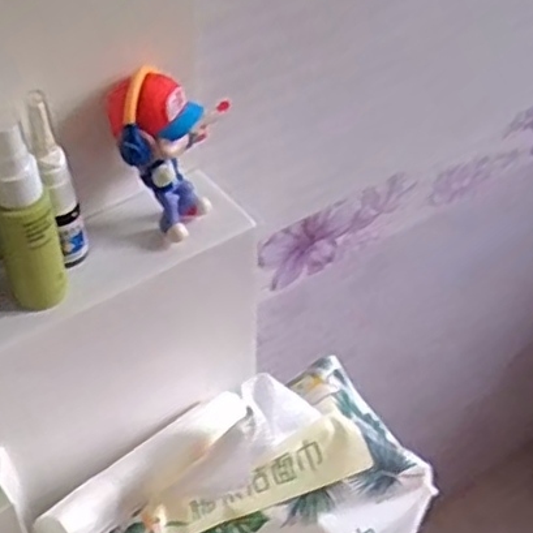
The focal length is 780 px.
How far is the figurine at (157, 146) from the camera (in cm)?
40.4
